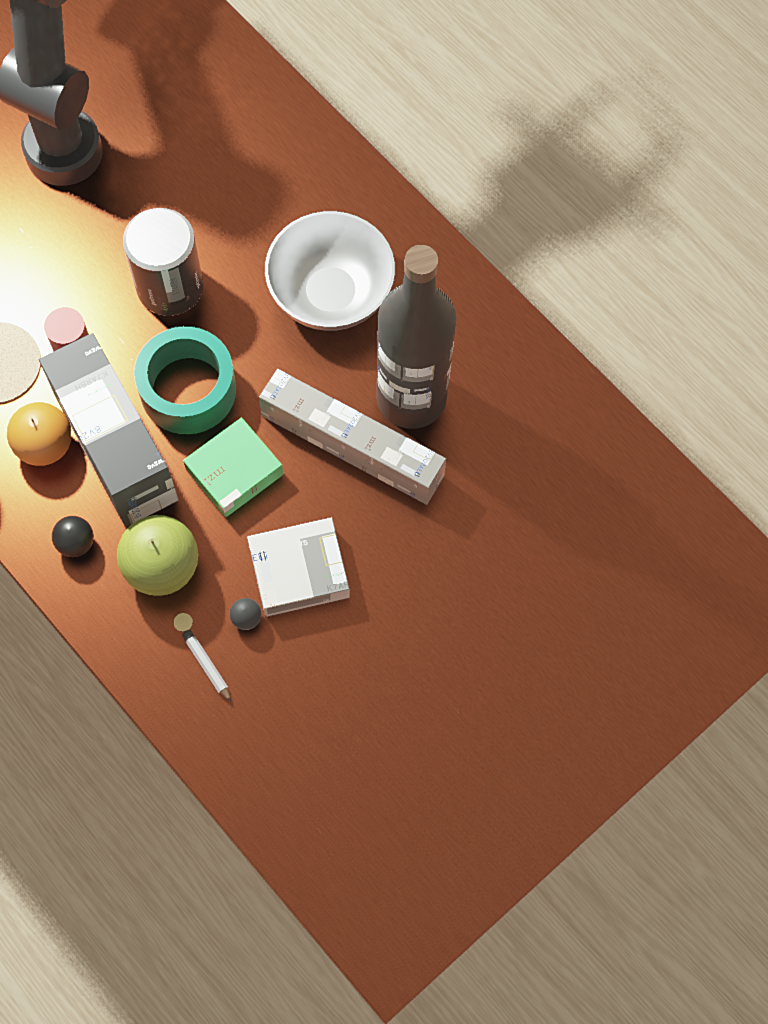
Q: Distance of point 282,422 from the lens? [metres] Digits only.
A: 1.68
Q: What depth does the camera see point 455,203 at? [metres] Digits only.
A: 2.69
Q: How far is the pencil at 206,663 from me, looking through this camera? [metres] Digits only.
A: 1.60
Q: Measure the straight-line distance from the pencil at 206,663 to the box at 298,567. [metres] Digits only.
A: 0.13
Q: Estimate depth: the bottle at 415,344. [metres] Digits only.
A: 1.52
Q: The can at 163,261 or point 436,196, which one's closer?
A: can at 163,261
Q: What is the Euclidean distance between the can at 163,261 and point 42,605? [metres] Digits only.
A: 0.38
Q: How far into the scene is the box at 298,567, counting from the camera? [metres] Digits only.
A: 1.61
